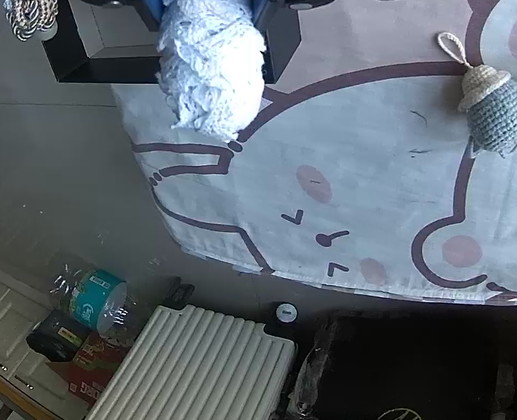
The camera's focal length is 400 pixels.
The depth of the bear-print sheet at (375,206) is 375mm.
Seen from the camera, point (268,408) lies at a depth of 748mm.
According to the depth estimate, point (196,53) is 122mm from the camera.
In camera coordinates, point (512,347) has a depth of 653mm.
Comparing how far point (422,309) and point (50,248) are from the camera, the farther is point (50,248).
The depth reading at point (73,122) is 712mm.
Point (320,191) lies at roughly 383mm from the camera.
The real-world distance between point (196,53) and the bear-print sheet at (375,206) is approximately 290mm.
